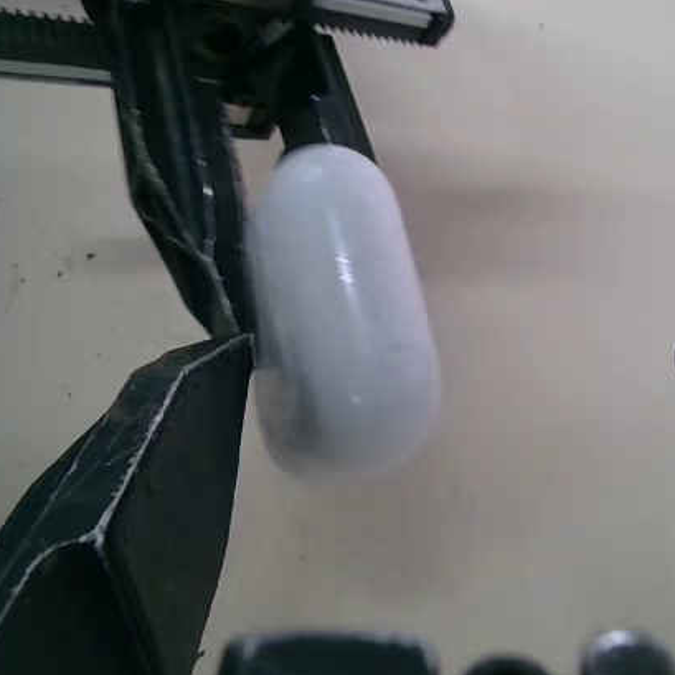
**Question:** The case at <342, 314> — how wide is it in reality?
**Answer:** Roughly 25 mm.

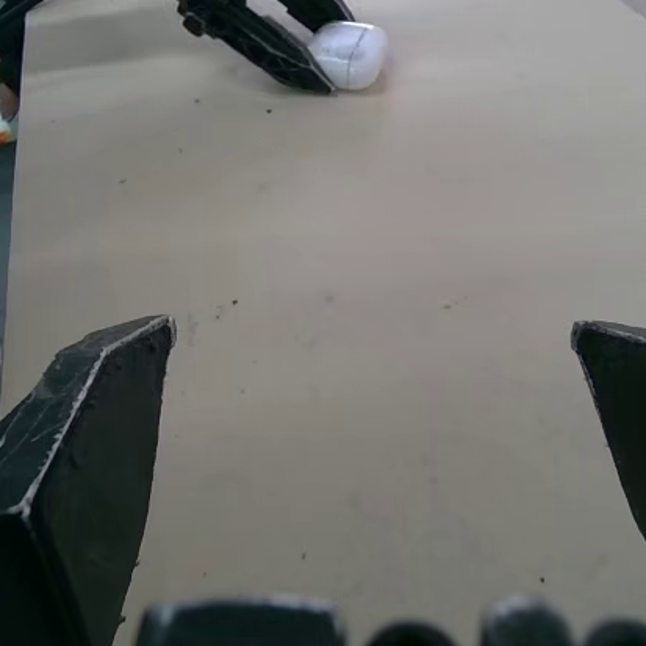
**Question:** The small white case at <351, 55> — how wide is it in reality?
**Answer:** Roughly 41 mm.

